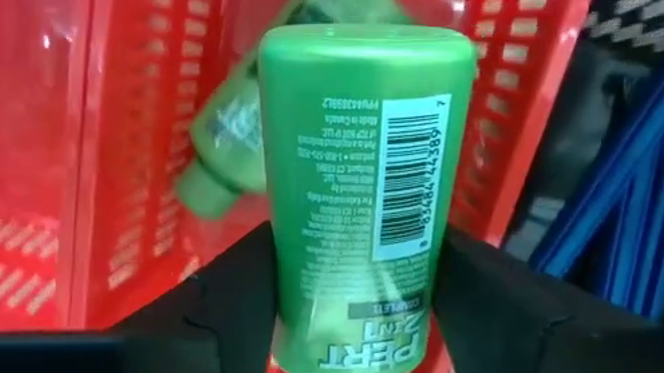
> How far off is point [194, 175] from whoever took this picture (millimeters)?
About 152mm.
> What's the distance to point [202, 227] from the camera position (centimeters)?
About 18.3cm.
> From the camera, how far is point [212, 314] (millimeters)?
About 63mm.
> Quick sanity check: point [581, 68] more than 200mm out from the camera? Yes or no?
No.
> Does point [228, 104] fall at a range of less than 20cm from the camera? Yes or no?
Yes.
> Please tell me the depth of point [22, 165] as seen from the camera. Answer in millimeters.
About 182mm.
